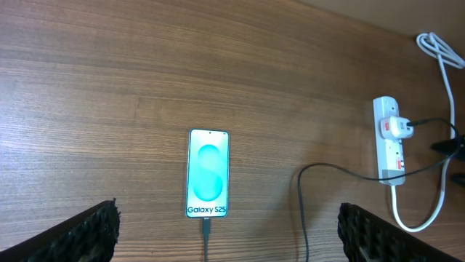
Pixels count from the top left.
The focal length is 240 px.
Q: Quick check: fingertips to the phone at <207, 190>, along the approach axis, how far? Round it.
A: 24 centimeters
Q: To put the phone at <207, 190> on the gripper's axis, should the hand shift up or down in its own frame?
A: down
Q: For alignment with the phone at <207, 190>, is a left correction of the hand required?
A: yes
